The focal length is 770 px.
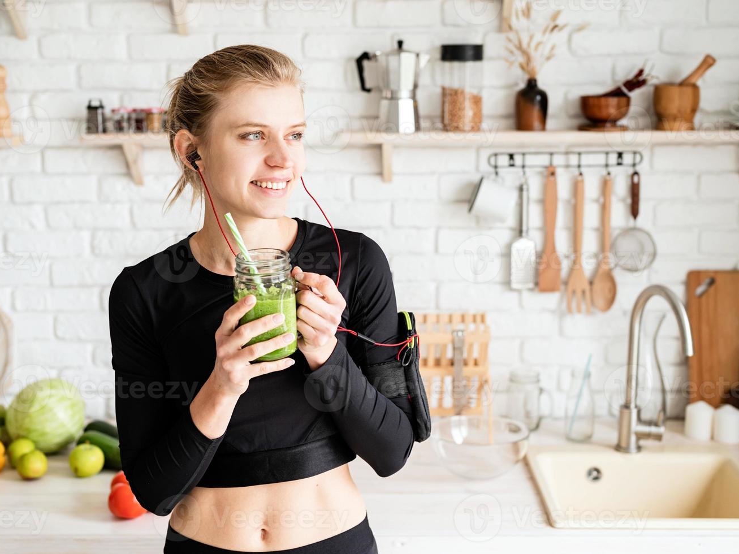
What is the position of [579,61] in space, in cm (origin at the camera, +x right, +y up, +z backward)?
(54, 55, -197)

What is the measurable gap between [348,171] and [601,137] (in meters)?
0.65

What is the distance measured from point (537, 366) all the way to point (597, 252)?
0.35 m

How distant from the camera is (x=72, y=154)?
2036 mm

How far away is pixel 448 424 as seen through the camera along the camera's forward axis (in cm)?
193

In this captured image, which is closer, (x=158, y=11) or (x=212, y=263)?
(x=212, y=263)

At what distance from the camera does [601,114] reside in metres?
1.89

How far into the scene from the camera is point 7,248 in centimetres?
208

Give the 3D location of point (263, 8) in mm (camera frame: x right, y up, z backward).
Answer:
(-268, 682, -1951)

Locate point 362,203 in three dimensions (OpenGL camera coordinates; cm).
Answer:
(-2, 19, -204)

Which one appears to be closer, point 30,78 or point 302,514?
point 302,514

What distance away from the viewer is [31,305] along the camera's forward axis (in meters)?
2.10

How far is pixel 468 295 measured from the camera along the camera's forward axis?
2.08m

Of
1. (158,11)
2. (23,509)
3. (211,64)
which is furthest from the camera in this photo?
(158,11)

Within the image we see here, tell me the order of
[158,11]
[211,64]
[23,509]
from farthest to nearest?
[158,11], [23,509], [211,64]

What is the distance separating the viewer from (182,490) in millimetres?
1101

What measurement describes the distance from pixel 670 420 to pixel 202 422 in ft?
4.90

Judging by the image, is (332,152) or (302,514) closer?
(302,514)

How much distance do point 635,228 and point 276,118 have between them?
1.27m

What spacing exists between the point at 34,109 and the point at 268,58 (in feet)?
3.90

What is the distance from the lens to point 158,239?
2.07 m

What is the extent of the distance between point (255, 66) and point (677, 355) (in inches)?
58.9

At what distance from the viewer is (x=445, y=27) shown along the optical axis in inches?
76.6
